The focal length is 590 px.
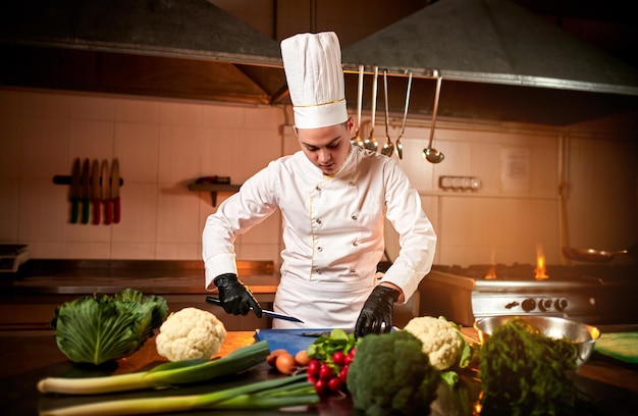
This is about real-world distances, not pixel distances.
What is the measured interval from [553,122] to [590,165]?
530 millimetres

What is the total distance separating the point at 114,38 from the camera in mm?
2631

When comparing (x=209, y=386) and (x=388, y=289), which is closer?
(x=209, y=386)

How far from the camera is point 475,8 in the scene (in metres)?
3.33

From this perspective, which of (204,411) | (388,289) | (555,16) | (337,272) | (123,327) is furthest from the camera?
(555,16)

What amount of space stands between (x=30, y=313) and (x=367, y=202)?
193 cm

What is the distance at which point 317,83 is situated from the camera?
86.0 inches

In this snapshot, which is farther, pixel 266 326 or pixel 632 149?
pixel 632 149

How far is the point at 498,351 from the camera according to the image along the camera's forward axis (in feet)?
4.22

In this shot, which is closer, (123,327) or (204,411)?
(204,411)

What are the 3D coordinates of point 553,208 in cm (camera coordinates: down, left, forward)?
(0, -184, 459)

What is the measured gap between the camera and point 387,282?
78.9 inches

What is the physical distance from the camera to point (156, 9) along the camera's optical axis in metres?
2.76

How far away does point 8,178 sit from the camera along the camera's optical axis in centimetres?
371

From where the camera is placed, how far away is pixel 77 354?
150 centimetres

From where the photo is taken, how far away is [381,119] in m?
4.11

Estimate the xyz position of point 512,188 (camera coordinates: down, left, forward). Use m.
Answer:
(-0.15, -1.48, 4.50)

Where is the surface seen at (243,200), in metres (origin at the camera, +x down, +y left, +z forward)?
(-0.03, 0.31, 2.43)

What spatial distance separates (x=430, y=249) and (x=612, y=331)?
69 cm

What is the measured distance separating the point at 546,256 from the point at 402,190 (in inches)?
105

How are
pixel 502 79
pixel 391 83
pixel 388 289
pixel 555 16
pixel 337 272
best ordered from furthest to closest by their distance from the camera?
pixel 555 16 > pixel 391 83 > pixel 502 79 > pixel 337 272 > pixel 388 289

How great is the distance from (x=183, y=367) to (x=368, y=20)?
3368 millimetres

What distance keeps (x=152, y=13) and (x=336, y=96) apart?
1.11 metres
